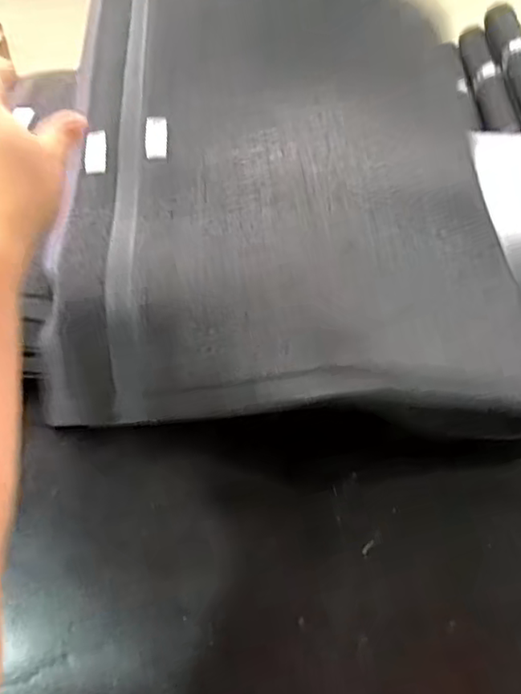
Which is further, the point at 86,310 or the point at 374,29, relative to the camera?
the point at 374,29

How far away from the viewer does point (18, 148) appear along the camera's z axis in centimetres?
37.3

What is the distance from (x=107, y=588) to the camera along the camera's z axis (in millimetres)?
561

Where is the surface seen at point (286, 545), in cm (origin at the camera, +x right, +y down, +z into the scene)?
(2.6, 20.2, 59.1)

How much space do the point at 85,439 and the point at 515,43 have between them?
7.185 feet

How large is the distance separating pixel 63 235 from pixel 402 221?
0.432 m

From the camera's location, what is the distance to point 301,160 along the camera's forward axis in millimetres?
825

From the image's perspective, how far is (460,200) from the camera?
2.910ft

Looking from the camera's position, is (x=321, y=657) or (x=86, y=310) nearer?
(x=321, y=657)

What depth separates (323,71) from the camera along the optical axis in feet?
3.743

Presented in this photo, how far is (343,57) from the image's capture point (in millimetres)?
1128

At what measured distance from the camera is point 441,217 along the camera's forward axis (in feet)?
2.792

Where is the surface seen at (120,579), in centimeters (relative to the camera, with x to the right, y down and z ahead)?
(-13.6, 22.7, 56.6)

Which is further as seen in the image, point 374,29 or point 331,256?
point 374,29

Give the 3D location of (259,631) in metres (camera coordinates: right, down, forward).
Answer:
(-0.001, 0.268, 0.541)

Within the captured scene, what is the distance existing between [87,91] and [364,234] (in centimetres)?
45.7

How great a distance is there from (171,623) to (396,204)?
23.32 inches

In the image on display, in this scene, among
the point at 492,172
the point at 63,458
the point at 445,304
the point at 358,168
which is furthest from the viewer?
the point at 492,172

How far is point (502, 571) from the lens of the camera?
587mm

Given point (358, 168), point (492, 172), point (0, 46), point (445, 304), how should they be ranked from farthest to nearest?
point (0, 46) > point (492, 172) > point (358, 168) > point (445, 304)

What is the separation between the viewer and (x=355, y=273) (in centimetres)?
71.6

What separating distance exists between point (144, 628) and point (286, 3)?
102.5 cm

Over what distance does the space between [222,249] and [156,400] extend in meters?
0.193
